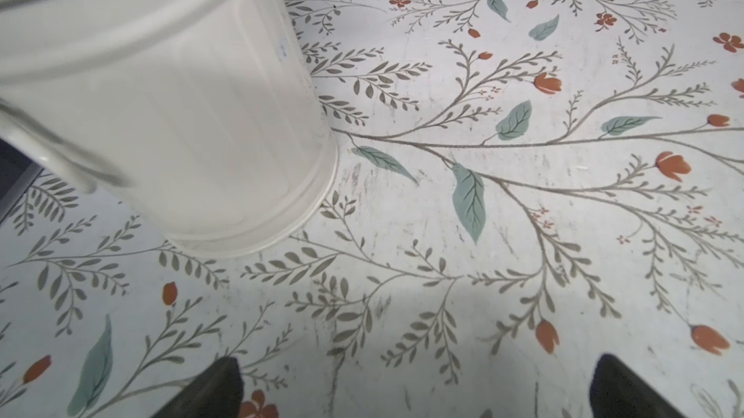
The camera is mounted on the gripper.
Operator: How far off is the pen cup from the hand's fingertips, in centimeters? No need to be exact.
Robot: 10 centimetres
